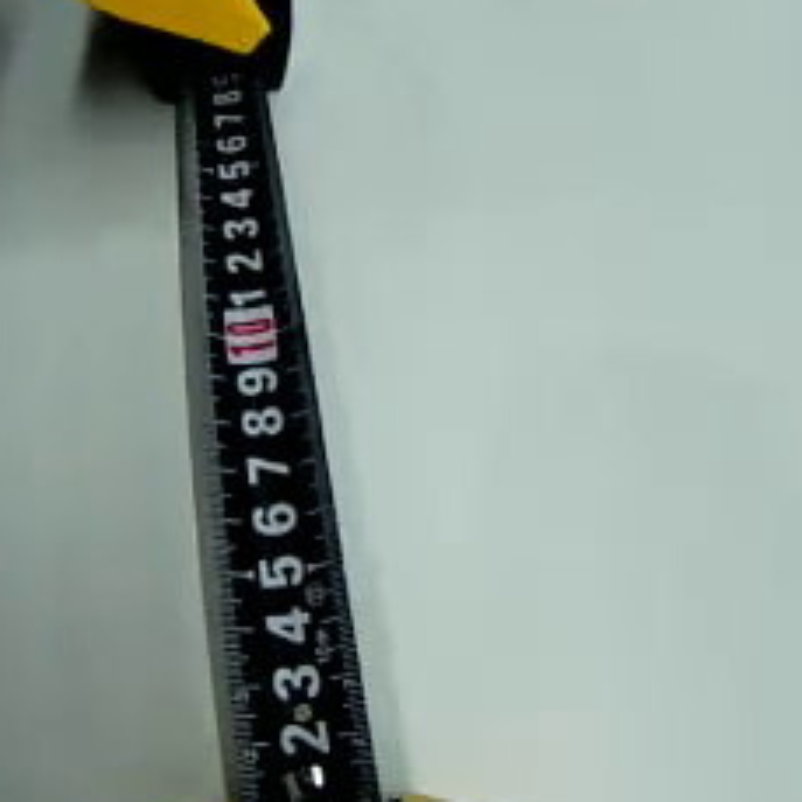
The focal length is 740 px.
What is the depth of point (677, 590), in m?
0.136
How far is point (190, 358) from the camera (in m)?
0.153
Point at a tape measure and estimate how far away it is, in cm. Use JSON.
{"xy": [295, 719], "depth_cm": 11.4}
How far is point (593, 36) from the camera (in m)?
0.204
